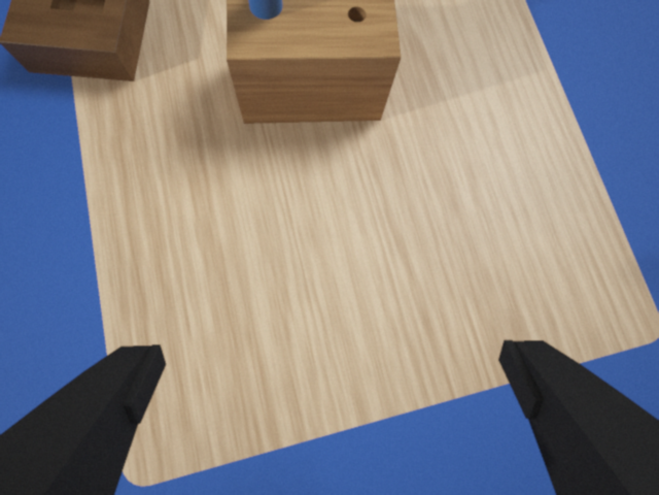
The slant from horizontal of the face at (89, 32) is 0 degrees.
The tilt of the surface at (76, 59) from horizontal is 90 degrees.
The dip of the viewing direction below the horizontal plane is 76 degrees.
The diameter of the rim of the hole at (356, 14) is 9 mm.
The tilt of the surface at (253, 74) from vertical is 0 degrees.
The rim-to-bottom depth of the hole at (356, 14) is 8 mm.
